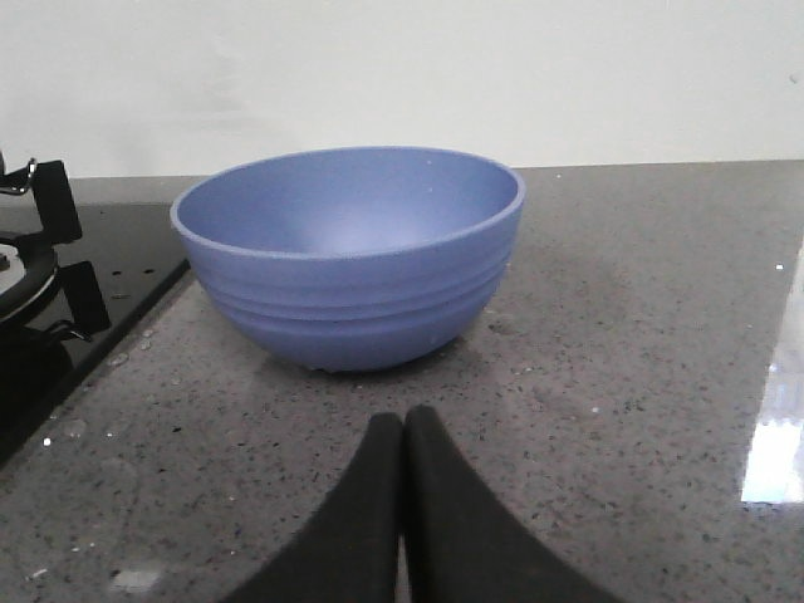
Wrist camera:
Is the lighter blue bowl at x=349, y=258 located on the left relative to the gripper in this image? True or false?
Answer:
True
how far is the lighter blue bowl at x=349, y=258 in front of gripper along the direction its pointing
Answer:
I'd say 0.095 metres.
